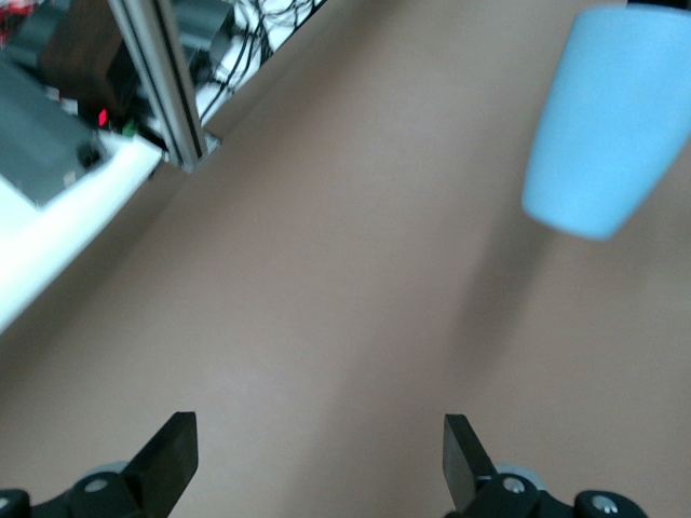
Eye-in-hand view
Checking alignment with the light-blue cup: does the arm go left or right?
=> Right
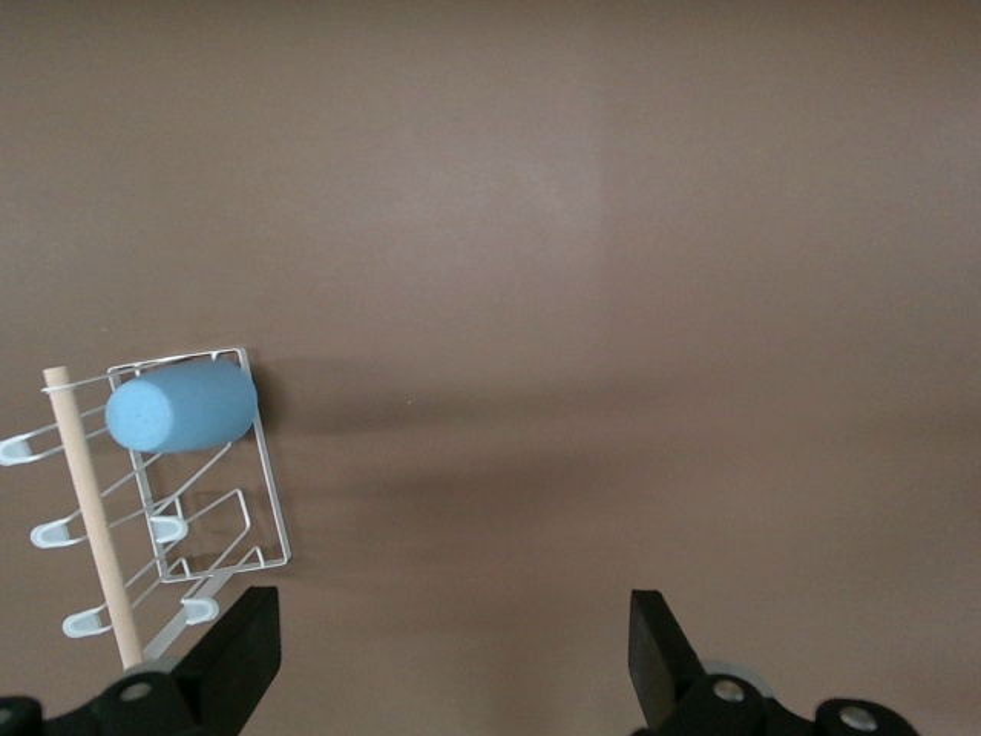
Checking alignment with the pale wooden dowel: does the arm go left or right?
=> Left
